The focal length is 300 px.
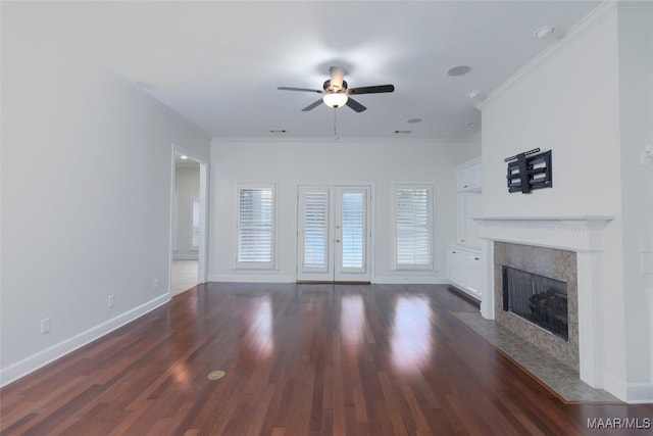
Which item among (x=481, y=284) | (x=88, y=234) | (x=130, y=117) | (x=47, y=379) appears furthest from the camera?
(x=481, y=284)

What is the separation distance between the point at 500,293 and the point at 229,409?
3413 mm

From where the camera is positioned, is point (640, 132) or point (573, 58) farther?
point (573, 58)

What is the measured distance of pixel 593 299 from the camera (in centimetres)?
239

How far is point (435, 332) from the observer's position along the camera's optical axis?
3.57 m

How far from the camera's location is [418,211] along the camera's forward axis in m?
6.30

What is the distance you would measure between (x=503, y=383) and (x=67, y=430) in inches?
123

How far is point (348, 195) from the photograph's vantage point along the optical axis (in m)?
6.39

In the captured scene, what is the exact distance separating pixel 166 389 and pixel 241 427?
0.81 m

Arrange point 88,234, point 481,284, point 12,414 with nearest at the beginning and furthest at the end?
point 12,414, point 88,234, point 481,284

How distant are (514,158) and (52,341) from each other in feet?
16.7

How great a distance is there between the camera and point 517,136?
3.49 metres

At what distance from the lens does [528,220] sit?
310 centimetres

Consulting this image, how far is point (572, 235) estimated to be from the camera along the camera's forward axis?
8.40 ft

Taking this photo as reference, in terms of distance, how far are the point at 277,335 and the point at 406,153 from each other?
181 inches

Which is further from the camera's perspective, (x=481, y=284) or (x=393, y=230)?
(x=393, y=230)

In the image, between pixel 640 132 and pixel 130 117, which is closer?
pixel 640 132

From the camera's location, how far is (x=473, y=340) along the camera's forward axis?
3342 millimetres

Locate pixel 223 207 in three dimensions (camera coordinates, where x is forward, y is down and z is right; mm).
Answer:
(6418, -217, -2179)

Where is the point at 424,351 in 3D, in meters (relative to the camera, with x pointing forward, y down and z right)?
(3.03, 1.34, 0.99)

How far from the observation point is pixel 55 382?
2443 mm

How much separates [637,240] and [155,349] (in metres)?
4.28

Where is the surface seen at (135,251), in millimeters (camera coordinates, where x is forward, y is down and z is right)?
(4016, 448, -2543)
